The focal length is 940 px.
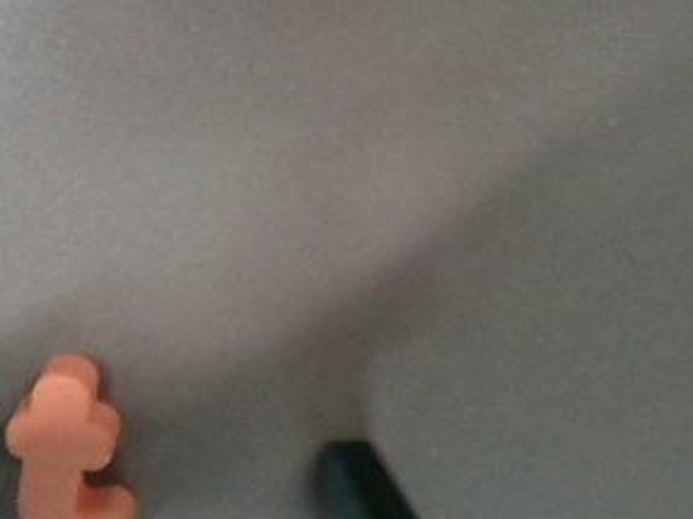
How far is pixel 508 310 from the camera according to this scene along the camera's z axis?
148 millimetres

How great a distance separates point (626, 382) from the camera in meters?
0.153

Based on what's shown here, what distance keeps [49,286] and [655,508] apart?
3.96 inches

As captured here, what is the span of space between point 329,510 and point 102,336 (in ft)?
0.145

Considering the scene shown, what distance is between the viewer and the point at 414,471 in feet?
0.509

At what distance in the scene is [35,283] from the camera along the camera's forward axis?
0.140 m

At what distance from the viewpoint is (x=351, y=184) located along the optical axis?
0.459 feet

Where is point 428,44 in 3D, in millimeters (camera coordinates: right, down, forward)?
(12, -31, 134)

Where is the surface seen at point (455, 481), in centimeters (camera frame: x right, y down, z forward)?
(1.6, 3.4, 15.6)

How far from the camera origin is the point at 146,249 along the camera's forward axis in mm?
140

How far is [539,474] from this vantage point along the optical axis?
15.7cm

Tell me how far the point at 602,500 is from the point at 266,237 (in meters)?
0.068

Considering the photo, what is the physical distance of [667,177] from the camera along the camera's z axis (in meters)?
0.144

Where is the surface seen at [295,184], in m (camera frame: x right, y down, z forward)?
(-0.008, -0.011, 0.139)

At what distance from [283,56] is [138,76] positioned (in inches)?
0.84

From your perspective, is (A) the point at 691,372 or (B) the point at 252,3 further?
(A) the point at 691,372

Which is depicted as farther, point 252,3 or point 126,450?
point 126,450

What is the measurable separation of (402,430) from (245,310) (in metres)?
0.031

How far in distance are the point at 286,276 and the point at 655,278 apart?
0.055 metres

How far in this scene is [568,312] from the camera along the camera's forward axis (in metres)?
0.149
